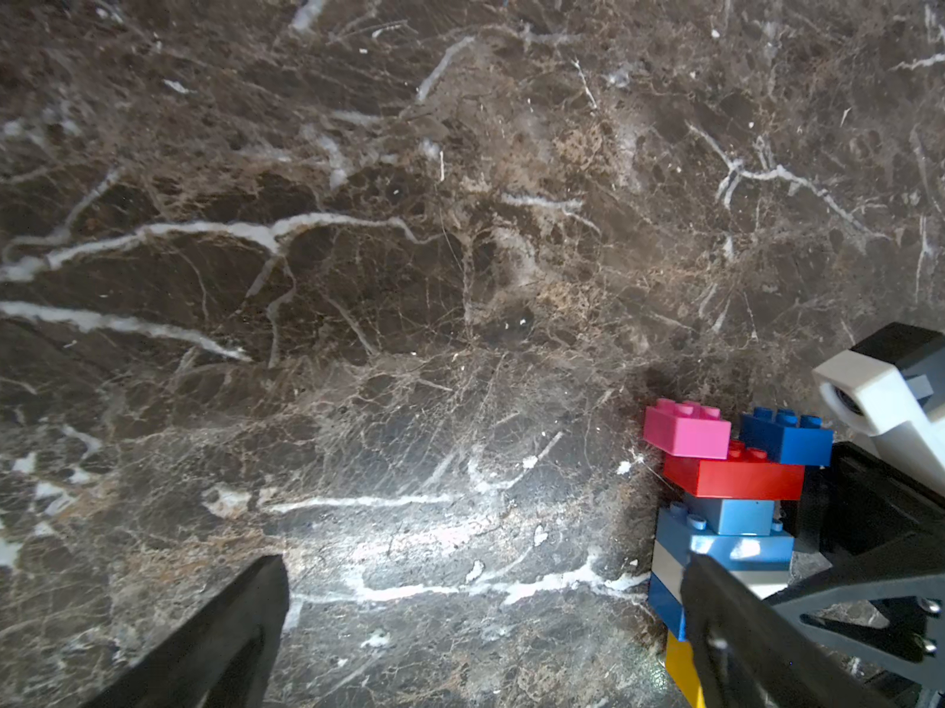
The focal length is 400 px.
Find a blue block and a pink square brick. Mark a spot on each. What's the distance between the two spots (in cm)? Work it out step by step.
Blue block: at (793, 438), depth ~ 22.0 cm
Pink square brick: at (687, 429), depth ~ 21.1 cm
Offset in the image plane ~ 6.4 cm
Depth offset = 22.0 - 21.1 = 0.9 cm
Distance = sqrt(offset in the image plane**2 + depth offset**2) = sqrt(6.4**2 + 0.9**2) = 6.5 cm
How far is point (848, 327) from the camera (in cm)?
30.7
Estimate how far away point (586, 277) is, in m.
0.217
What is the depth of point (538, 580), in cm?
21.8
